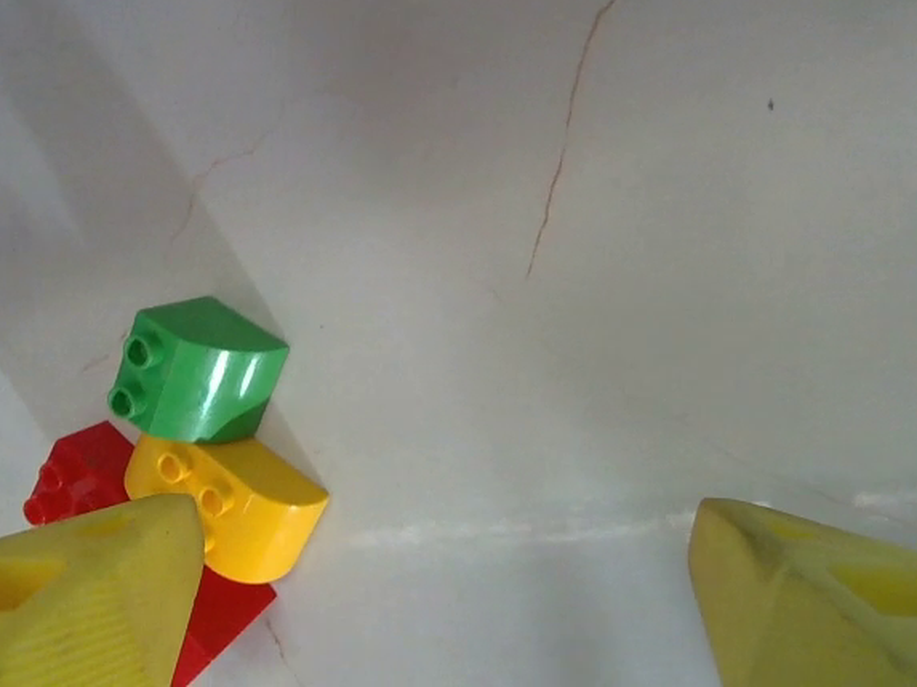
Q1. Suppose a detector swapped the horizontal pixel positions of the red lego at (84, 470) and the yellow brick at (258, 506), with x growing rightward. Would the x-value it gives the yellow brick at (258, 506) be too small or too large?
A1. Too small

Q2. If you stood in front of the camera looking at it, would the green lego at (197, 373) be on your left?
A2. No

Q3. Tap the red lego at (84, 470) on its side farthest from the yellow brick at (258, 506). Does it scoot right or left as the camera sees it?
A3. Right

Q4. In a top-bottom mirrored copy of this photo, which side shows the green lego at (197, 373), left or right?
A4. Left

